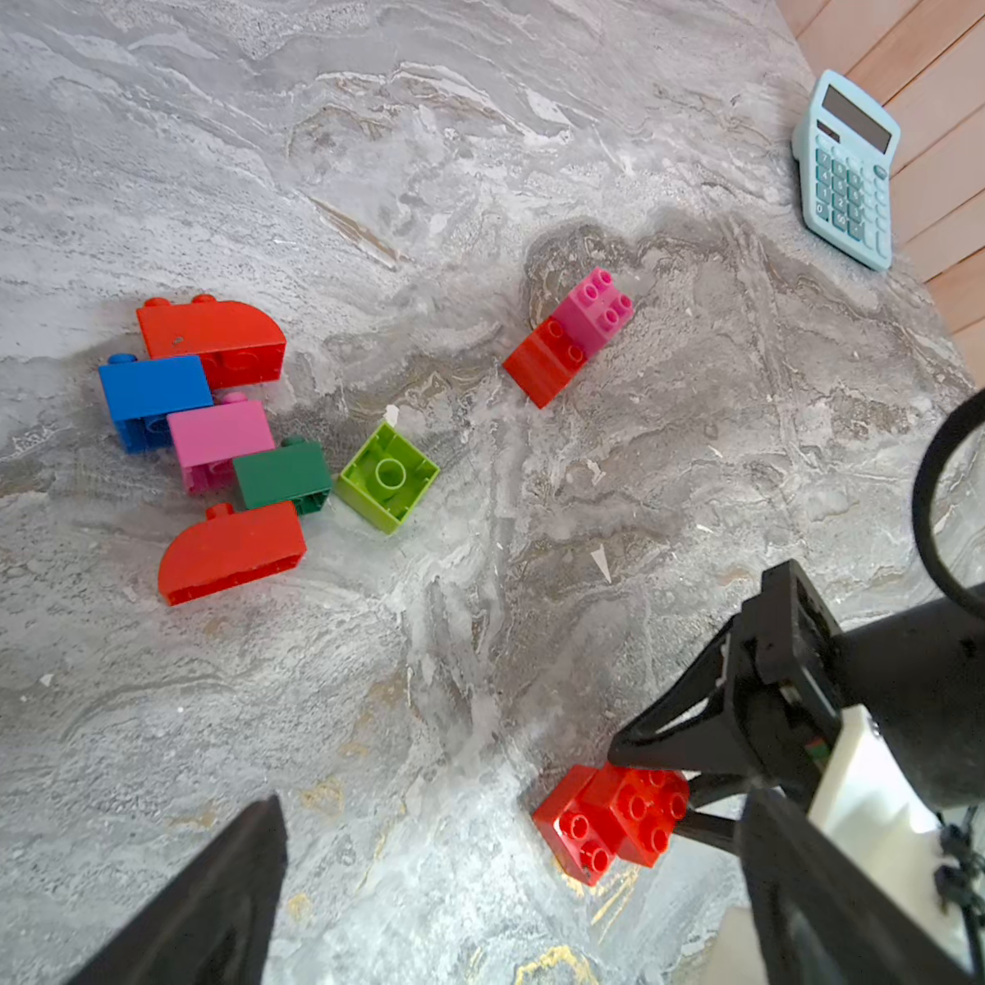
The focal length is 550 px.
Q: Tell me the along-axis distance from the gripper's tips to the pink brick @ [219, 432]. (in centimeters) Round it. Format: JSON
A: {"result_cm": 13}
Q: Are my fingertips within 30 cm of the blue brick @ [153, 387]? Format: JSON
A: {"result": true}
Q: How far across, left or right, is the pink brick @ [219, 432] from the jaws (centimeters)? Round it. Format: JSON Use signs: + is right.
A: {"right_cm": -11}
